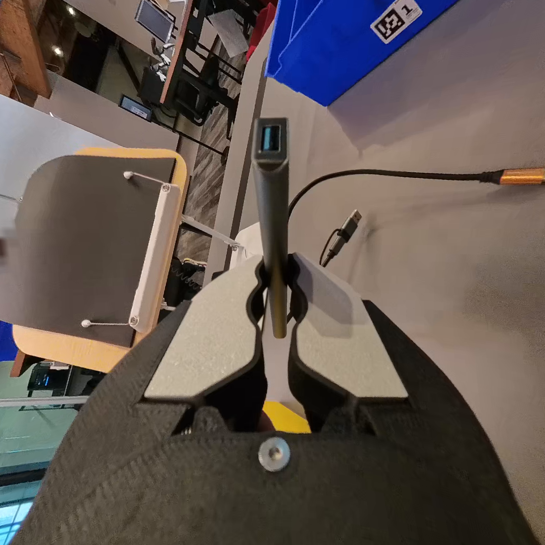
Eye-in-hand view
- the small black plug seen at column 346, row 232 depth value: 10.4 in
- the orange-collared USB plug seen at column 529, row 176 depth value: 6.4 in
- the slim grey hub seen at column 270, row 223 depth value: 3.4 in
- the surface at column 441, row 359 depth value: 7.4 in
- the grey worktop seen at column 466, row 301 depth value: 7.2 in
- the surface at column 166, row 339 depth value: 3.1 in
